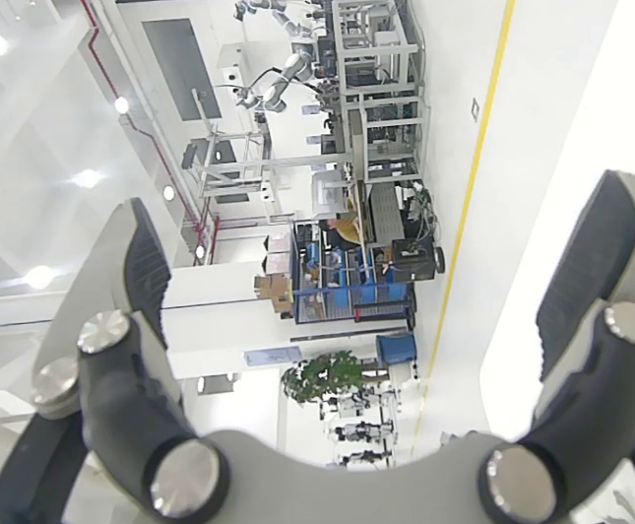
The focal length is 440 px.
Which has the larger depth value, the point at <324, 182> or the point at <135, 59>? point at <135, 59>
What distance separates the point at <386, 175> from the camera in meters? 4.56
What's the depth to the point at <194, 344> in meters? 6.09
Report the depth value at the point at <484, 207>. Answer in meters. 2.73
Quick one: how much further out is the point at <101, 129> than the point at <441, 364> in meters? 1.87
